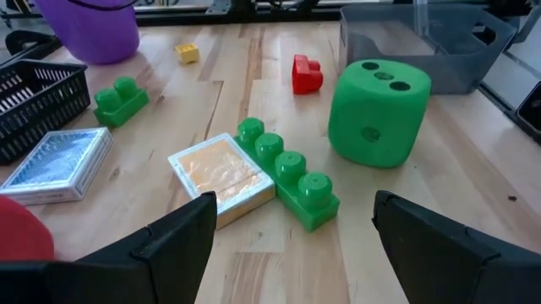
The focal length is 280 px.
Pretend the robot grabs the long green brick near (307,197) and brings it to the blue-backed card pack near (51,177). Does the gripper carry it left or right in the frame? left
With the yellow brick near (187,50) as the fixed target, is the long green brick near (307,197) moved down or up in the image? up
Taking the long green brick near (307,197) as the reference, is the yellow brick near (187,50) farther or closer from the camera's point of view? farther
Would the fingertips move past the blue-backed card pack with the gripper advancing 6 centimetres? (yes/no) no
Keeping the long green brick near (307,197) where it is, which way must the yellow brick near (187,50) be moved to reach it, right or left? right
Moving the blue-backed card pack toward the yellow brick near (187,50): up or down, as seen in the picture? up
